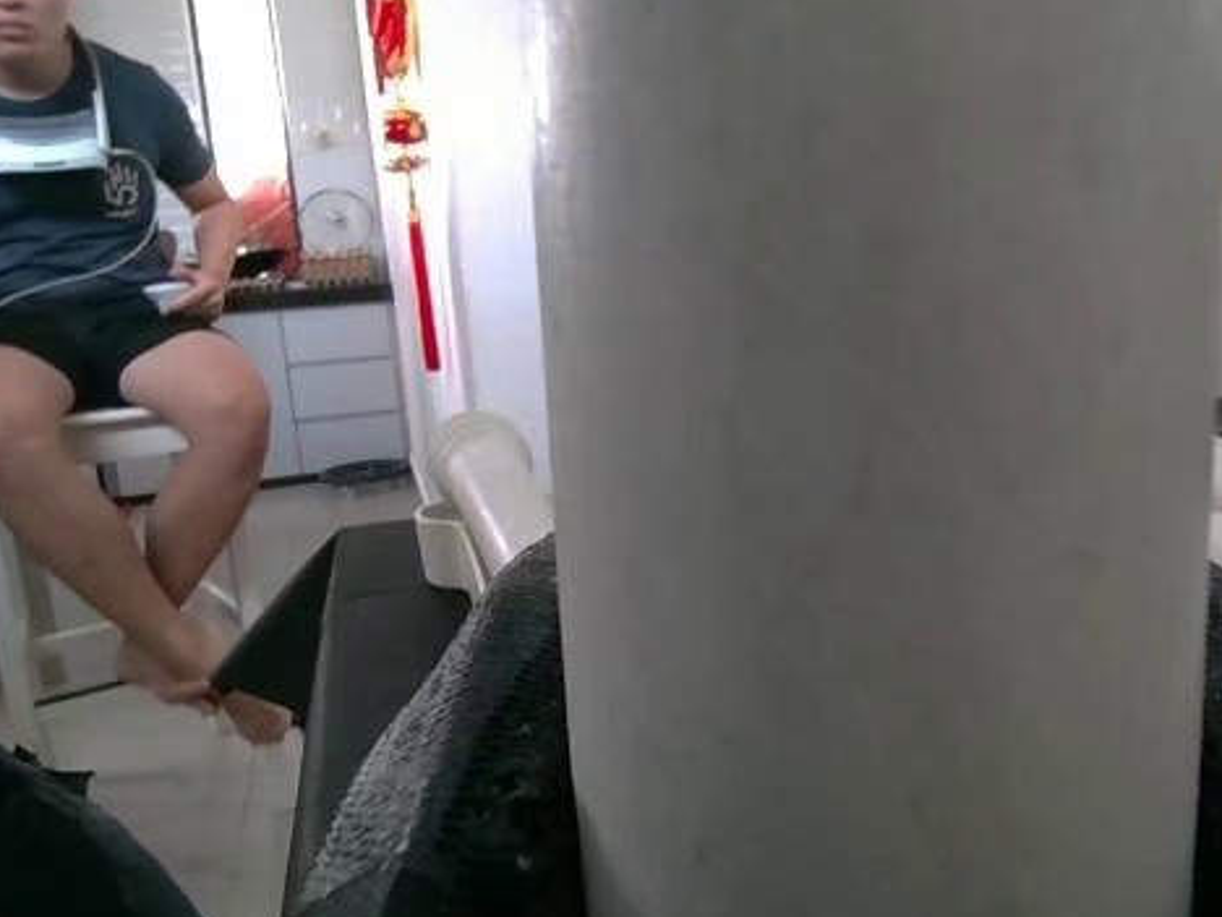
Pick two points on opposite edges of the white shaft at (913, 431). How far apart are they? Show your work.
Actual span ≈ 3.6 cm
Endpoints: (557, 431), (1207, 431)
Span in the image = 1207 - 557 = 650 px
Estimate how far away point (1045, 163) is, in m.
0.053
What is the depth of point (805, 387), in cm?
5.3
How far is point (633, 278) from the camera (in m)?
0.056
